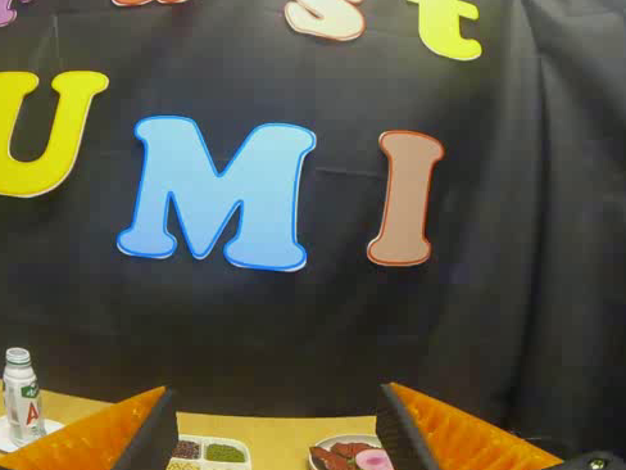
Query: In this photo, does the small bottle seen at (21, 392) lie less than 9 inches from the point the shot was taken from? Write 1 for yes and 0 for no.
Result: 0
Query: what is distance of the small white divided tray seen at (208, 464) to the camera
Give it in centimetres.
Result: 52.1 centimetres or so.
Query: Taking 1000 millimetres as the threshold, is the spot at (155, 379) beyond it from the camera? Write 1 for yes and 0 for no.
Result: 0
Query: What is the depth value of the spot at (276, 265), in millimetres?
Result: Somewhere near 705 millimetres.
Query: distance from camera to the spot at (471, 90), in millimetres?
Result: About 767 millimetres from the camera.
